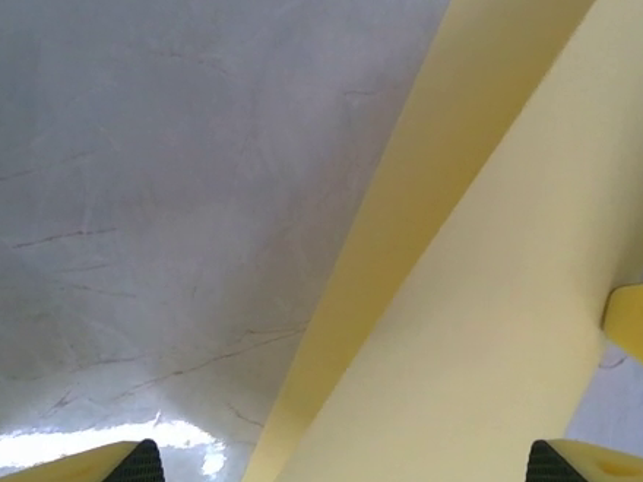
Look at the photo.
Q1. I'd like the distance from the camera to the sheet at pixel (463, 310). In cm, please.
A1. I'd say 14.9 centimetres.

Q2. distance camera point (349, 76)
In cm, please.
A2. It's roughly 12.7 centimetres from the lens.

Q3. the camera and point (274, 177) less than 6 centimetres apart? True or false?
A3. False

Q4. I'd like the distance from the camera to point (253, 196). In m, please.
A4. Looks like 0.121 metres.

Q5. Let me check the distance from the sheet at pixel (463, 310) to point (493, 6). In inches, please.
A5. 3.1 inches or so.

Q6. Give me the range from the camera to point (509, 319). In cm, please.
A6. It's 15.6 centimetres away.

